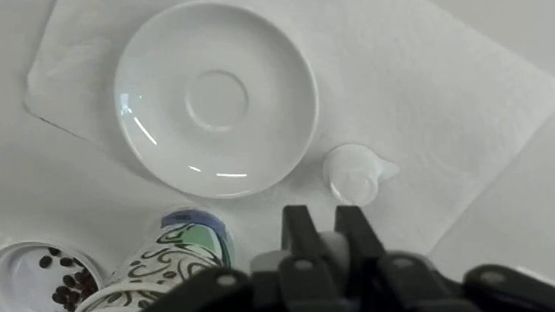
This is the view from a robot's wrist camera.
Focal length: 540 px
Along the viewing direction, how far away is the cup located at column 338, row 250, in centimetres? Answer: 16.2 cm
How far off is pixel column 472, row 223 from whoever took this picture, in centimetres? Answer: 35.4 cm
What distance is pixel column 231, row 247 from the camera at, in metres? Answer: 0.365 m
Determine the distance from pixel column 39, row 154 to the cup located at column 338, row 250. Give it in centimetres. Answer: 26.9 cm
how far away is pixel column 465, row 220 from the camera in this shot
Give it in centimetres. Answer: 35.4 cm
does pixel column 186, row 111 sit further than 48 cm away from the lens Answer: nope
